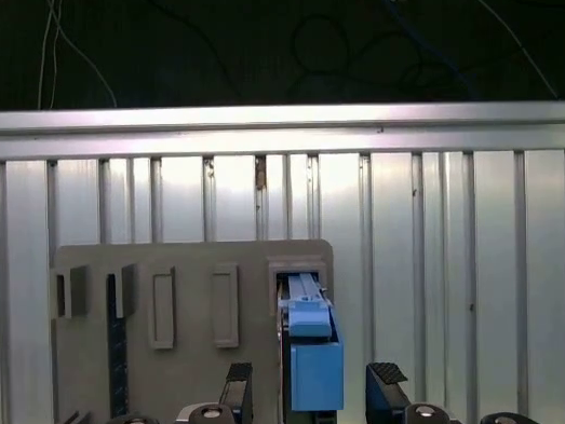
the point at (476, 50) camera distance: 1139mm
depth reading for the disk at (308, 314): 170mm
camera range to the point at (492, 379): 324mm
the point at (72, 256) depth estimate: 316mm
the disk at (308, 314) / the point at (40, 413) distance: 273mm
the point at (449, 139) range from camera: 325mm
